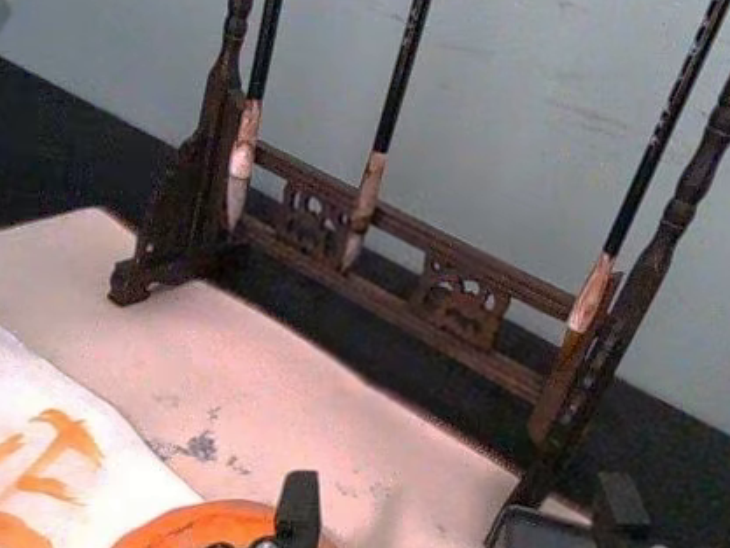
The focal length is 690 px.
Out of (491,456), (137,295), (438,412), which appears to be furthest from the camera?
(137,295)

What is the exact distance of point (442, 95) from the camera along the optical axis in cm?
50.2

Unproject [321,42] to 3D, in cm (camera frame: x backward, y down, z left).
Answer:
(-55.0, -18.3, 3.4)

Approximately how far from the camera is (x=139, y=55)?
2.194 ft

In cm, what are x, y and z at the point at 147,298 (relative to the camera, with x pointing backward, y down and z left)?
(-42.9, 1.5, 13.0)

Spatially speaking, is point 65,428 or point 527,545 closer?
point 527,545

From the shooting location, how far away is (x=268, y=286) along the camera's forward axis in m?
0.474

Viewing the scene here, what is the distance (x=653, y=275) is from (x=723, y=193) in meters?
0.171

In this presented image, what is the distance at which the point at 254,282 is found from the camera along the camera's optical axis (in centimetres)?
47.5

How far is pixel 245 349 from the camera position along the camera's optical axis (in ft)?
1.324

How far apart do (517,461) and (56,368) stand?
0.238 m

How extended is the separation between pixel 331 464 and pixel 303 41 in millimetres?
358

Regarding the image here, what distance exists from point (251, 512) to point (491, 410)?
0.173 m

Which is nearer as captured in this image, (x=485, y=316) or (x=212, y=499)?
(x=212, y=499)

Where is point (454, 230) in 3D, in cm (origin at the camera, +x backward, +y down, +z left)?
(-52.6, -3.4, -6.9)

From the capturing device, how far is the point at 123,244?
0.477 m

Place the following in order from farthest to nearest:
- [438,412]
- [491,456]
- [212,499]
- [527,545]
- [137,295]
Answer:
[137,295] > [438,412] > [491,456] > [212,499] > [527,545]

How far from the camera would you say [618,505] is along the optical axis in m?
0.146

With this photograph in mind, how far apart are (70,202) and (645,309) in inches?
16.22

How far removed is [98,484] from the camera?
0.950ft

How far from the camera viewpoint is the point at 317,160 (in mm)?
580

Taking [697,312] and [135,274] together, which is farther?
[697,312]

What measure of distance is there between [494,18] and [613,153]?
123mm
